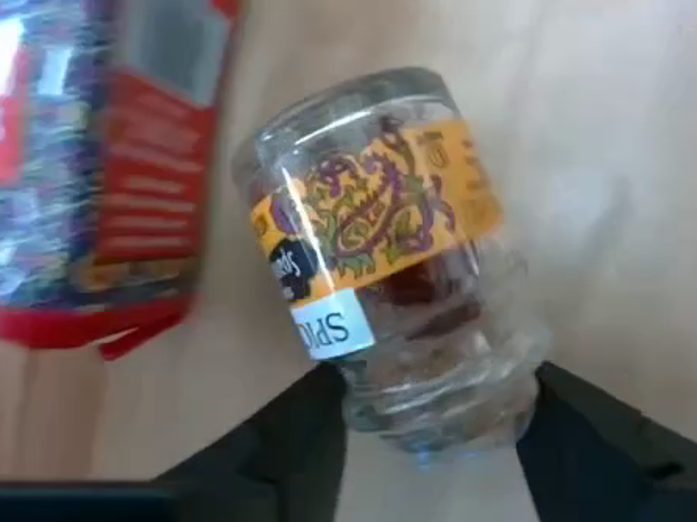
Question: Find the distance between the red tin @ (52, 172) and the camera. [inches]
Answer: ~2.8 inches

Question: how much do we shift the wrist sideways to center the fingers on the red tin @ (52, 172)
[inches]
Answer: 2.3 inches to the left

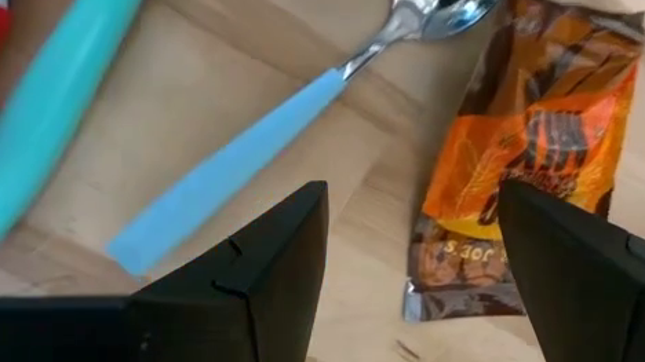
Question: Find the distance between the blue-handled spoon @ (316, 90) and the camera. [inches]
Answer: ~5.9 inches

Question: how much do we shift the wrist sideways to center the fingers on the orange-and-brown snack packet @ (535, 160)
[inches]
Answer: 1.6 inches to the right

